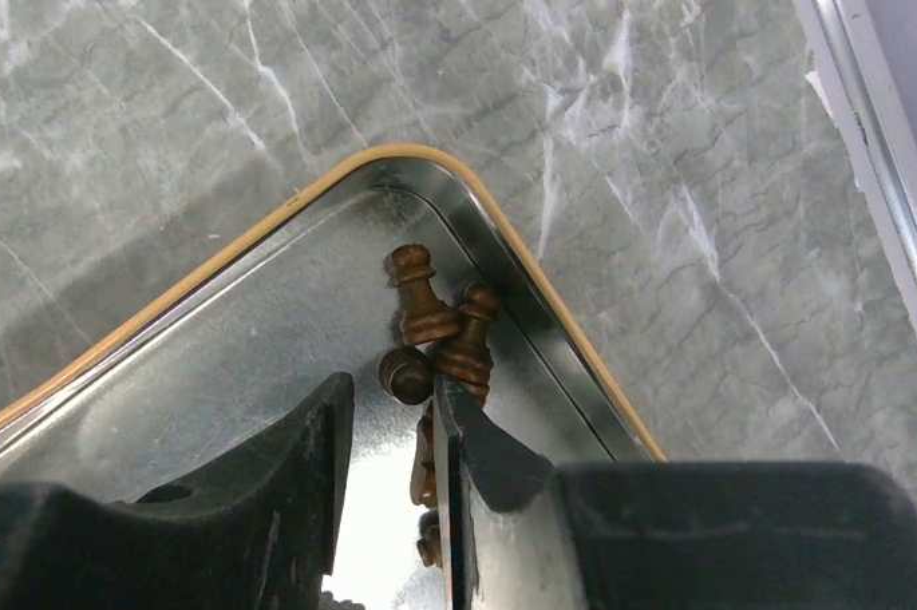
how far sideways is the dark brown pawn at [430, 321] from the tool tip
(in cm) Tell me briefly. Roughly 1.0 cm right.
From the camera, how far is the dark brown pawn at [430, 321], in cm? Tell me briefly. Somewhere near 15.9 cm.
